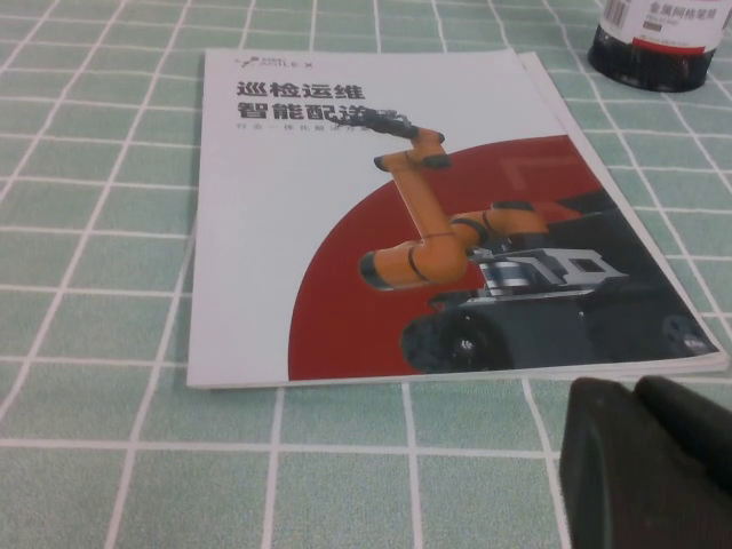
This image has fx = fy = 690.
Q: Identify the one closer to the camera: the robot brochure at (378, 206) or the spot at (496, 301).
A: The spot at (496, 301).
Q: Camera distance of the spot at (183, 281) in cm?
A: 30.9 cm.
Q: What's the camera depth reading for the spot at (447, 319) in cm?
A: 29.8 cm.
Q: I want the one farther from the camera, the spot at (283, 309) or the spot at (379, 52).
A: The spot at (379, 52).
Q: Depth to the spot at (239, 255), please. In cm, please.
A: 32.2 cm.
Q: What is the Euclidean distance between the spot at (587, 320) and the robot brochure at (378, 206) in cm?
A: 11.9 cm.
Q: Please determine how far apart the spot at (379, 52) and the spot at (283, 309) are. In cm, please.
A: 27.5 cm.
